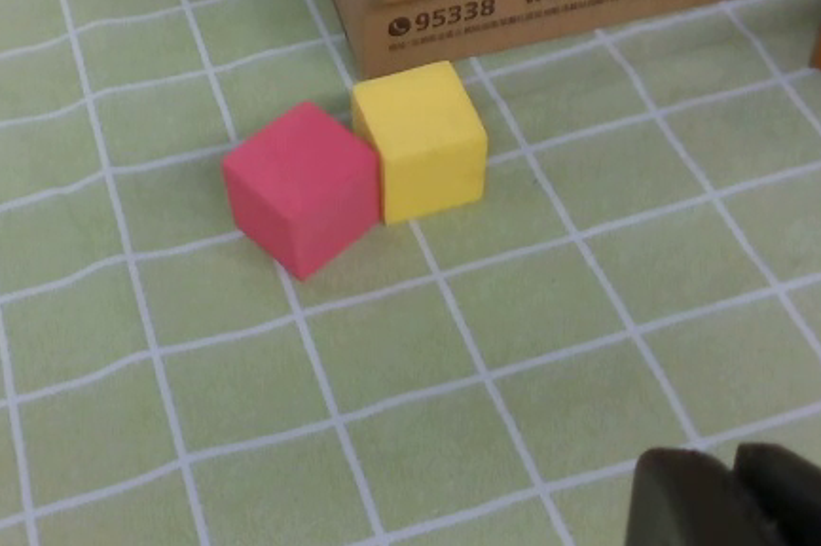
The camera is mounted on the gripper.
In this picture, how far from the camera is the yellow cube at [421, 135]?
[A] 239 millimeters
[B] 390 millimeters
B
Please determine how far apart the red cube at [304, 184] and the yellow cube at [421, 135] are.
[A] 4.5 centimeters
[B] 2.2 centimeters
A
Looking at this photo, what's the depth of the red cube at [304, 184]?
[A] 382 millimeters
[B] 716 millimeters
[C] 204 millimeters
A
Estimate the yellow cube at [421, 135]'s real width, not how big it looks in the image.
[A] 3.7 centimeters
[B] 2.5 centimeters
A
